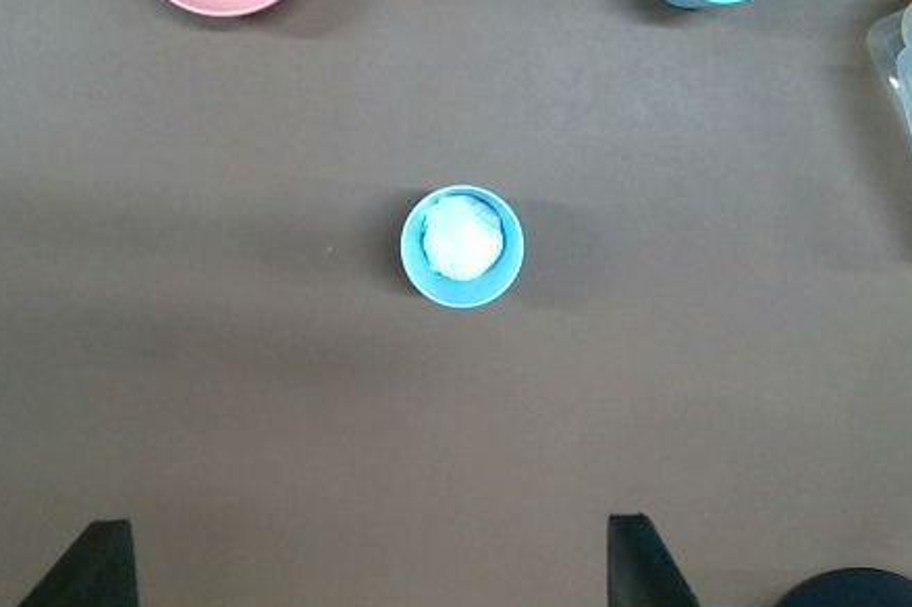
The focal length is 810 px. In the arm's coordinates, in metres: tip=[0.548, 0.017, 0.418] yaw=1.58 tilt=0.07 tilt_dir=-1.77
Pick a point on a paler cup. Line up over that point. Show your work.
Paler cup: pixel (460, 248)
Spot straight below the gripper: (445, 261)
Gap right in the image ≈ 0.010 m
Gap up in the image ≈ 0.009 m
Image right, in the arm's axes = (cos(yaw), sin(yaw)) = (cos(1.58), sin(1.58)) = (-0.009, 1.000)
Image up, in the arm's axes = (-sin(yaw), cos(yaw)) = (-1.000, -0.009)
Move = gap right × image right + gap up × image up = 0.010 × (-0.009, 1.000) + 0.009 × (-1.000, -0.009) = (-0.009, 0.010) m
Goal = tip + move = (0.548, 0.017) + (-0.009, 0.010) = (0.539, 0.027) m
Distance to move = √((-0.009)² + 0.010²) = 0.013 m
Lined up to begin with (within 0.02 m)? 0.013 < 0.02, so yes
